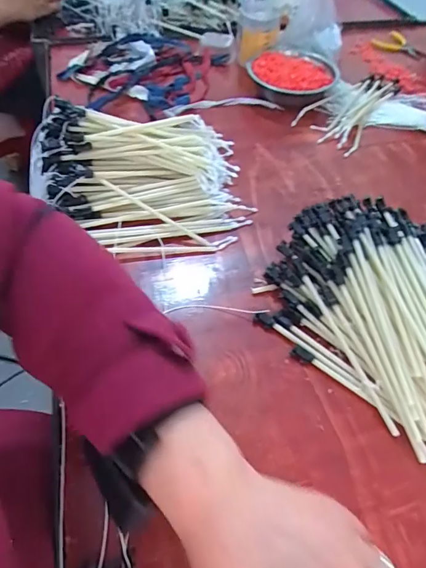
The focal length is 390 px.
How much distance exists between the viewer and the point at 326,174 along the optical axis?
0.592 m

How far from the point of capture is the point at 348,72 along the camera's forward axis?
78.7 centimetres

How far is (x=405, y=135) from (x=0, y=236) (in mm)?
667

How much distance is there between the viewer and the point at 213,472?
0.698 feet

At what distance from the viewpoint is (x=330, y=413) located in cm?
37.3

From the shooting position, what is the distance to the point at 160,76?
73.7cm

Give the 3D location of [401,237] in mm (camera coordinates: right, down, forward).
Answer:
(217, -54, 450)

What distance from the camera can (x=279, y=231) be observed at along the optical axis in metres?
0.528

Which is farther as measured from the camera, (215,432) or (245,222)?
(245,222)

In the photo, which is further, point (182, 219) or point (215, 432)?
point (182, 219)

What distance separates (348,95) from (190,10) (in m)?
0.502

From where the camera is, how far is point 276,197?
1.840 ft

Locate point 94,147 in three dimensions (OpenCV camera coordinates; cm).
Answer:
(-14.9, -17.2, 49.2)

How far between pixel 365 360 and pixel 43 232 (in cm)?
31.9

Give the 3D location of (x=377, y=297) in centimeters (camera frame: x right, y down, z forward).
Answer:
(17.1, 1.4, 40.7)

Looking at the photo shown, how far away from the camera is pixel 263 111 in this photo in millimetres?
702

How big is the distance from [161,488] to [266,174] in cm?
48.0

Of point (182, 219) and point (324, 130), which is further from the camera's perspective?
point (324, 130)

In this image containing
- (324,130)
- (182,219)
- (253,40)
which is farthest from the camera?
(253,40)

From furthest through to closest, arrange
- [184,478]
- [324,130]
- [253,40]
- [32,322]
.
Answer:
[253,40]
[324,130]
[32,322]
[184,478]

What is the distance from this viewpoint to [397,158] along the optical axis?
0.633m

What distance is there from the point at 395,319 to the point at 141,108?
55.4cm

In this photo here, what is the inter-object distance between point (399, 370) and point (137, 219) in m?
0.347
